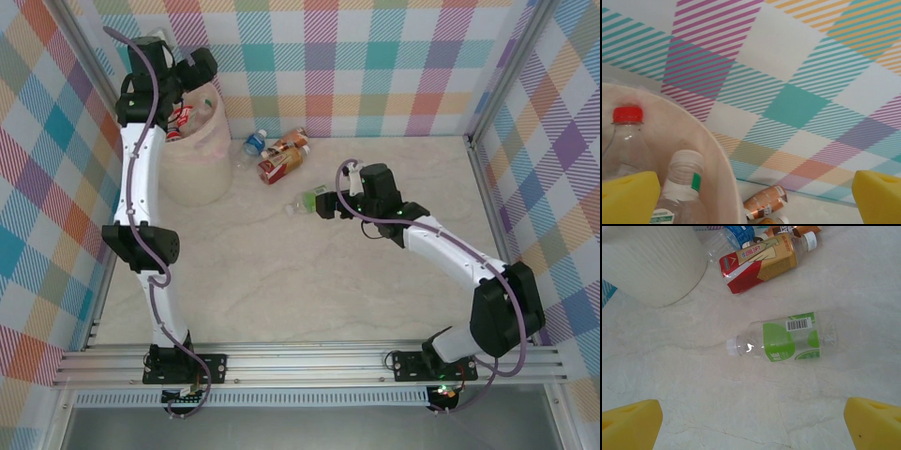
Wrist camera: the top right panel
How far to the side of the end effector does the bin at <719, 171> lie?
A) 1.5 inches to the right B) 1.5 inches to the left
B
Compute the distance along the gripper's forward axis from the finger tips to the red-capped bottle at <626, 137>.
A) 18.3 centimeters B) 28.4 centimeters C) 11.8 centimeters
C
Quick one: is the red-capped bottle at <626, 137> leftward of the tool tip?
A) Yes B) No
A
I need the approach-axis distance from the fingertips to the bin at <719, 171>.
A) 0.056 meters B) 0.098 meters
B
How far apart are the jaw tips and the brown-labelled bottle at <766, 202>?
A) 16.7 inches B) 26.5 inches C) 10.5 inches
A
